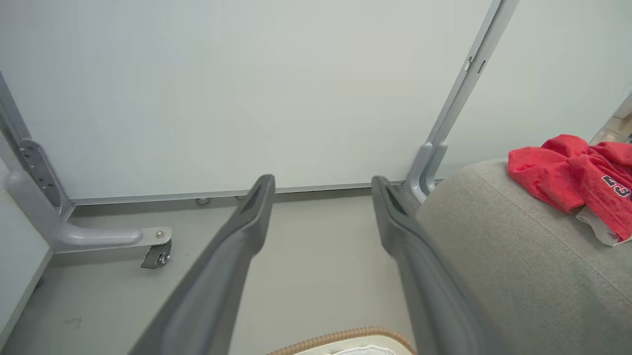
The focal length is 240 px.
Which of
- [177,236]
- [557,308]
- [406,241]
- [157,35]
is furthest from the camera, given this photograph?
[177,236]

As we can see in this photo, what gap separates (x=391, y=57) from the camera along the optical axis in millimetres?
556

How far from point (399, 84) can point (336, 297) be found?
0.541 metres

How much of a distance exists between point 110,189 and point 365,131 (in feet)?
2.114

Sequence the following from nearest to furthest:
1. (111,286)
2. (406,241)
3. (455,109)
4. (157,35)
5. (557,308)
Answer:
(406,241), (557,308), (157,35), (111,286), (455,109)

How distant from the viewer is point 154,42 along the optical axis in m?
0.402

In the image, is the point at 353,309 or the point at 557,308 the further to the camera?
the point at 353,309

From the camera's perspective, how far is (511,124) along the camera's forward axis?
837 millimetres

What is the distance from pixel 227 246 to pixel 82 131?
0.583 metres

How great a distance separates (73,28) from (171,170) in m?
0.309

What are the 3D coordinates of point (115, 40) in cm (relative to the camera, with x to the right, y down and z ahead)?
(-33.7, -21.6, 38.2)

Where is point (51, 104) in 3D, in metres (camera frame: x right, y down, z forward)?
(-0.480, -0.116, 0.403)

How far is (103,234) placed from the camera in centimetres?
46.0

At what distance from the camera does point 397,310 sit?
54.3cm

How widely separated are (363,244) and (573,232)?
1.449ft

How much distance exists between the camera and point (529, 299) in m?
0.347

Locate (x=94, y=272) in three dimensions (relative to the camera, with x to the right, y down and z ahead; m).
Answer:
(-0.478, 0.224, 0.488)

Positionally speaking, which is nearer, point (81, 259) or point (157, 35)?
point (157, 35)

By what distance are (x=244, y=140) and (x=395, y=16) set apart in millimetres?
430

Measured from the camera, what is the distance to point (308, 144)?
2.068ft

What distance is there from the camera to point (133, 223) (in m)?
0.600

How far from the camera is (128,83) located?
42.5cm

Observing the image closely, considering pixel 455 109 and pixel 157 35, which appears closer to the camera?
pixel 157 35
